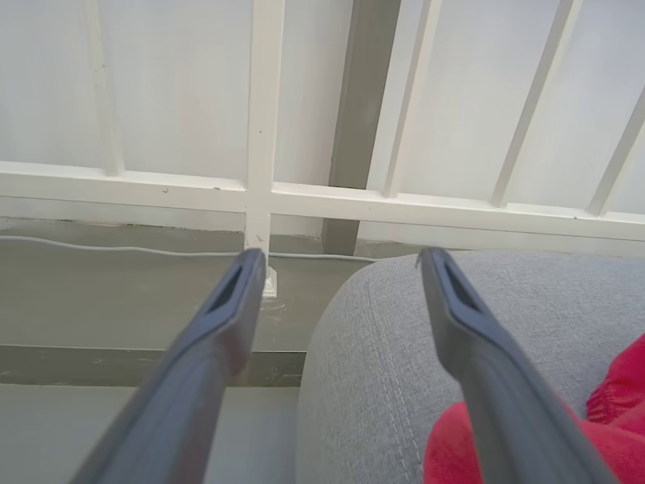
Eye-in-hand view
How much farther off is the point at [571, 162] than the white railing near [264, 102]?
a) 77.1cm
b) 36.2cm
b
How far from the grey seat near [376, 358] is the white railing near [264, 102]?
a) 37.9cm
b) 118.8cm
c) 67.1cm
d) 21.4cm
a
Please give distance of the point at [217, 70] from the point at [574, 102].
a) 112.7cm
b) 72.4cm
b
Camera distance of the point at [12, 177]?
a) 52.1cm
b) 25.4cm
a
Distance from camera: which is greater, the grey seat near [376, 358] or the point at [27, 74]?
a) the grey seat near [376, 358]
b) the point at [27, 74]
b
